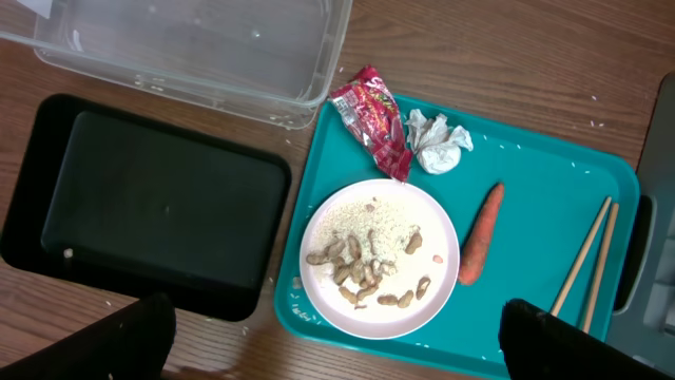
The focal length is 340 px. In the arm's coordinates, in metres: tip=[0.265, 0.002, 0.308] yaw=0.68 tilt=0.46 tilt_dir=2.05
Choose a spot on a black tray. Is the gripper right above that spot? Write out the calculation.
Black tray: pixel (143, 194)
Going straight down, the gripper lands at: (312, 220)
Offset right in the picture ≈ -0.195 m
Offset up in the picture ≈ 0.026 m
Picture right, in the arm's axes = (cos(yaw), sin(yaw)) = (cos(0.68), sin(0.68)) = (0.778, 0.629)
Picture up, in the arm's axes = (-sin(yaw), cos(yaw)) = (-0.629, 0.778)
Move = offset right × picture right + offset up × picture up = -0.195 × (0.778, 0.629) + 0.026 × (-0.629, 0.778) = (-0.168, -0.102) m
New position = tip + move = (0.265, 0.002) + (-0.168, -0.102) = (0.097, -0.100) m
Distance to move = √((-0.168)² + (-0.102)²) = 0.197 m
Lined up (within 0.02 m)? 0.197 ≥ 0.02, so no
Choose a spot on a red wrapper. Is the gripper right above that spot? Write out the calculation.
Red wrapper: pixel (364, 103)
Going straight down, the gripper lands at: (312, 220)
Offset right in the picture ≈ 0.057 m
Offset up in the picture ≈ 0.130 m
Picture right, in the arm's axes = (cos(yaw), sin(yaw)) = (cos(0.68), sin(0.68)) = (0.778, 0.629)
Picture up, in the arm's axes = (-sin(yaw), cos(yaw)) = (-0.629, 0.778)
Move = offset right × picture right + offset up × picture up = 0.057 × (0.778, 0.629) + 0.130 × (-0.629, 0.778) = (-0.037, 0.137) m
New position = tip + move = (0.265, 0.002) + (-0.037, 0.137) = (0.228, 0.139) m
Distance to move = √((-0.037)² + 0.137²) = 0.142 m
Lined up (within 0.02 m)? 0.142 ≥ 0.02, so no
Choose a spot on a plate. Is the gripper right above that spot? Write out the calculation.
Plate: pixel (335, 310)
Going straight down, the gripper lands at: (312, 220)
Offset right in the picture ≈ 0.028 m
Offset up in the picture ≈ -0.108 m
Picture right, in the arm's axes = (cos(yaw), sin(yaw)) = (cos(0.68), sin(0.68)) = (0.778, 0.629)
Picture up, in the arm's axes = (-sin(yaw), cos(yaw)) = (-0.629, 0.778)
Move = offset right × picture right + offset up × picture up = 0.028 × (0.778, 0.629) + (-0.108) × (-0.629, 0.778) = (0.090, -0.066) m
New position = tip + move = (0.265, 0.002) + (0.090, -0.066) = (0.355, -0.064) m
Distance to move = √(0.090² + (-0.066)²) = 0.112 m
Lined up (within 0.02 m)? 0.112 ≥ 0.02, so no
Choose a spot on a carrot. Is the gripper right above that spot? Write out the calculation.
Carrot: pixel (475, 254)
Going straight down, the gripper lands at: (312, 220)
Offset right in the picture ≈ 0.188 m
Offset up in the picture ≈ -0.040 m
Picture right, in the arm's axes = (cos(yaw), sin(yaw)) = (cos(0.68), sin(0.68)) = (0.778, 0.629)
Picture up, in the arm's axes = (-sin(yaw), cos(yaw)) = (-0.629, 0.778)
Move = offset right × picture right + offset up × picture up = 0.188 × (0.778, 0.629) + (-0.040) × (-0.629, 0.778) = (0.171, 0.087) m
New position = tip + move = (0.265, 0.002) + (0.171, 0.087) = (0.436, 0.089) m
Distance to move = √(0.171² + 0.087²) = 0.192 m
Lined up (within 0.02 m)? 0.192 ≥ 0.02, so no
